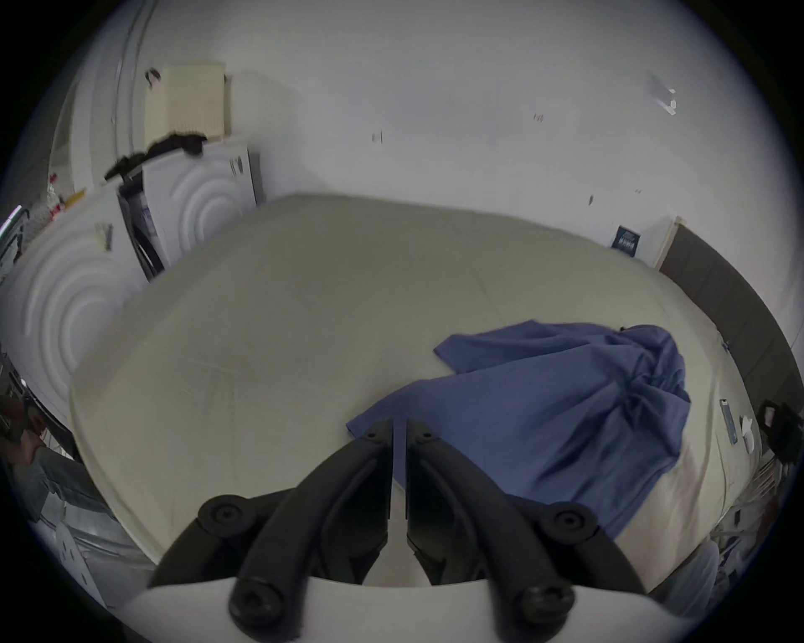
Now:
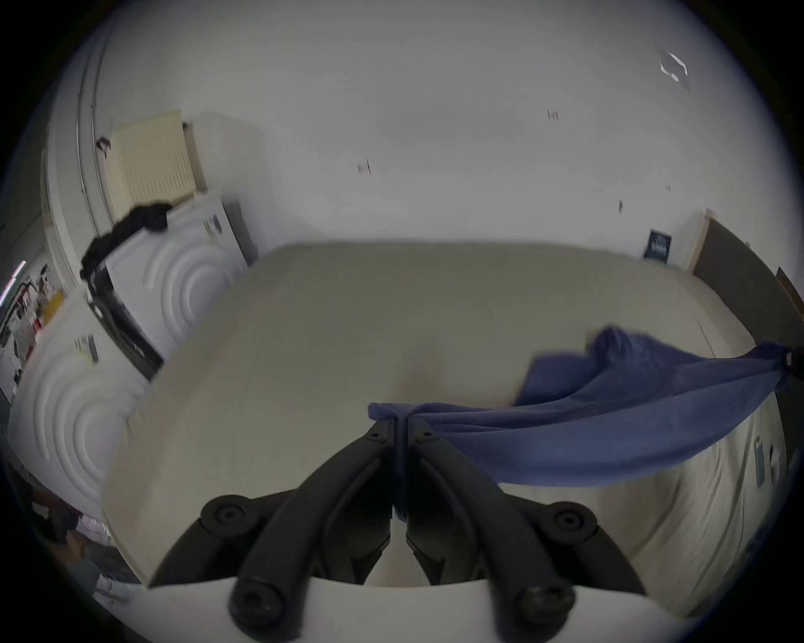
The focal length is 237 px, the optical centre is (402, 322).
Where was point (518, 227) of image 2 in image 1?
[501, 205]
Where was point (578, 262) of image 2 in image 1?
[548, 233]
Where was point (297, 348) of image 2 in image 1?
[310, 244]
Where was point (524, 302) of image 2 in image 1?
[496, 242]
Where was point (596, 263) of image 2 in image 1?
[563, 237]
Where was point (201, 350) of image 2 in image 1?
[215, 249]
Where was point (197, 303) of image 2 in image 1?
[207, 227]
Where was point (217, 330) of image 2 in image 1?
[232, 237]
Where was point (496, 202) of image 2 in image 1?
[485, 181]
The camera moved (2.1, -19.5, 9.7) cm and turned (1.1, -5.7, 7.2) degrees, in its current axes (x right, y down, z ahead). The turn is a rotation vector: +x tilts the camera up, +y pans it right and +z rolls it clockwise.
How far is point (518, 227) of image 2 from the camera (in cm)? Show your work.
Same point in image 1: (501, 205)
Lens distortion: too large to triangulate
Depth by eye ~ 76.6 cm
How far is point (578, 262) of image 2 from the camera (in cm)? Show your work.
Same point in image 1: (548, 233)
Lens distortion: too large to triangulate
Depth by eye ~ 57.1 cm
